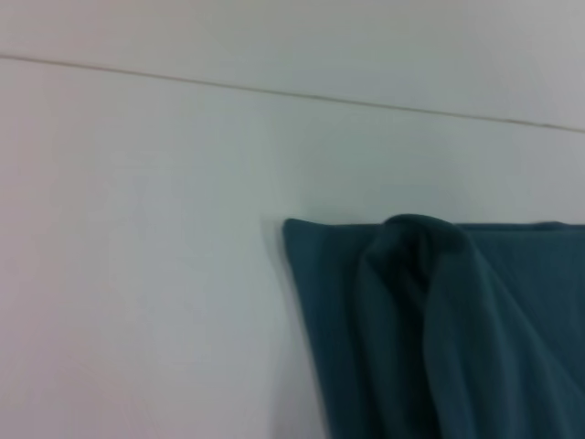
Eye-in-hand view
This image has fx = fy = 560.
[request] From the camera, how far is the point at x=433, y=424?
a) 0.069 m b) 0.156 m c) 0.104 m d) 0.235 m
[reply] d
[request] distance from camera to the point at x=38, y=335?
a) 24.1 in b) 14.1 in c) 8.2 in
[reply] c
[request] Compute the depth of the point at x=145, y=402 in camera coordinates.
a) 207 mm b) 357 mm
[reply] a
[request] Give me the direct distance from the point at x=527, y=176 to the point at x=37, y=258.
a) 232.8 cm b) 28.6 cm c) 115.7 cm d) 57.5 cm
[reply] b
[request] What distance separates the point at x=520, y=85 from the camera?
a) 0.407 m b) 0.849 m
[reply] a
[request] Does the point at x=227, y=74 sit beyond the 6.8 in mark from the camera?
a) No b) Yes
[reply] b
